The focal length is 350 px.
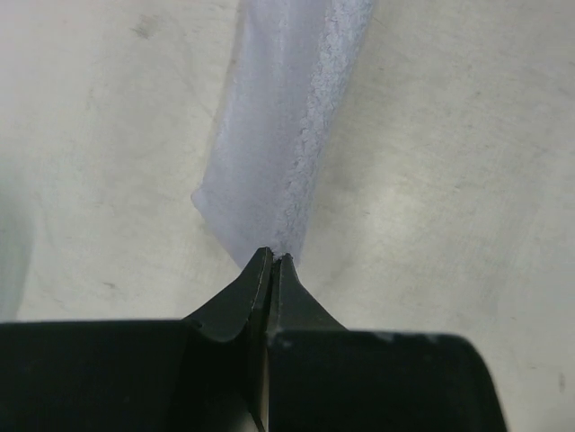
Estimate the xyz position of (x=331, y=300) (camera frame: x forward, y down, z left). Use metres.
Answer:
(0.279, 0.063, -0.036)

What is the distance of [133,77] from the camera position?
0.254 metres

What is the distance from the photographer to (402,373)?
0.032m

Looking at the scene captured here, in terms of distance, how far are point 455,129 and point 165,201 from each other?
224 mm

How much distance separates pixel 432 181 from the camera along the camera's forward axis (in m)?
0.267

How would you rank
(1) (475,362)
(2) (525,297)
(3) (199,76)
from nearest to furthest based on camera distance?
(1) (475,362), (3) (199,76), (2) (525,297)

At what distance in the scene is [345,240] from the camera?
0.273 meters

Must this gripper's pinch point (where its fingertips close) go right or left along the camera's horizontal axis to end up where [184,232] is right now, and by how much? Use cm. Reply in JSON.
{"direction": "left", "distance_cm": 7.2}

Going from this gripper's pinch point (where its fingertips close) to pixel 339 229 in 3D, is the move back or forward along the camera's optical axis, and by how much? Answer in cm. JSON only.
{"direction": "forward", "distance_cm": 12.2}

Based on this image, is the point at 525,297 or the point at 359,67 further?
the point at 525,297

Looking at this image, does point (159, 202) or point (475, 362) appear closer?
point (475, 362)

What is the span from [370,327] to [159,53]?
0.261m

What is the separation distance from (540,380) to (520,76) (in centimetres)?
24.5

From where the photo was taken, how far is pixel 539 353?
0.288 metres

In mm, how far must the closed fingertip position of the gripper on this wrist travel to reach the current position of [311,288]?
135

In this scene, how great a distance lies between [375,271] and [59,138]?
0.849 feet

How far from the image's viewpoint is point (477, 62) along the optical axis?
10.09 inches

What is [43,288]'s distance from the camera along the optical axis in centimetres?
27.4

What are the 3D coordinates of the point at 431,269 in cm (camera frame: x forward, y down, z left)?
(27.7, 3.9, -11.5)

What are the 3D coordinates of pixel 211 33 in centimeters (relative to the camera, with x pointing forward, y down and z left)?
(25.1, -13.3, 5.3)

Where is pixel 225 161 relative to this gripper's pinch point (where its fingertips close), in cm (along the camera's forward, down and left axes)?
(11.4, -6.1, 4.0)

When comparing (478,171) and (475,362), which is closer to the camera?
(475,362)

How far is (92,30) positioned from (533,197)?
35.0 centimetres

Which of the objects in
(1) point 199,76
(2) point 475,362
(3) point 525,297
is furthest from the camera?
(3) point 525,297

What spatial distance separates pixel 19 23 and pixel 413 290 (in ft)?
1.143

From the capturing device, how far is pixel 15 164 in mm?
260

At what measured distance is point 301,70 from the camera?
0.252 meters
